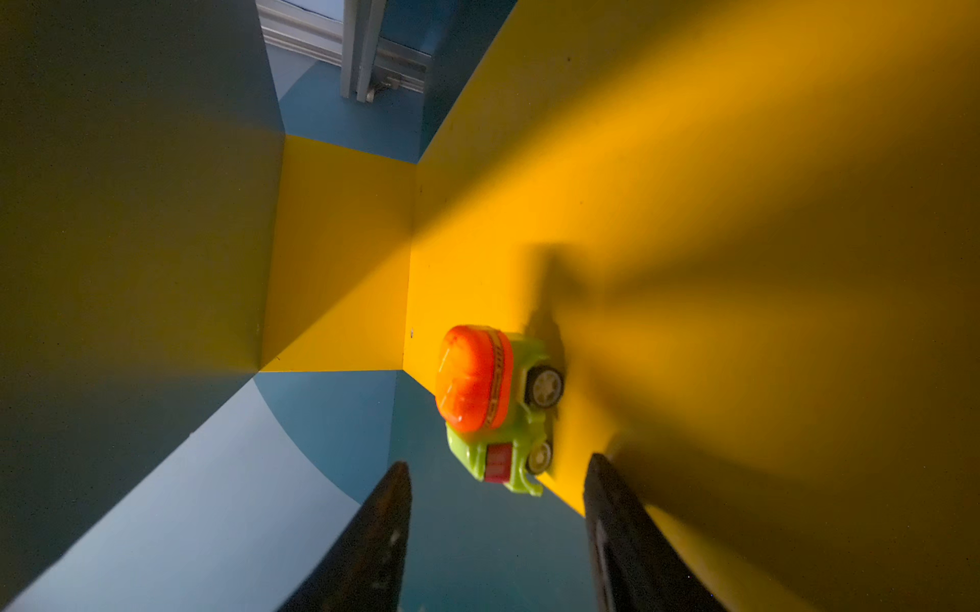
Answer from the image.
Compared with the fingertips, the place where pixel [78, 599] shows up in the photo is lower.
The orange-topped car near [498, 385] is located 2.5cm from the end effector's fingertips.
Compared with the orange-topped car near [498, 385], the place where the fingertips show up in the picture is lower.
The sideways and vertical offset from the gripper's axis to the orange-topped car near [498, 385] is 0.2cm right and 2.0cm up.
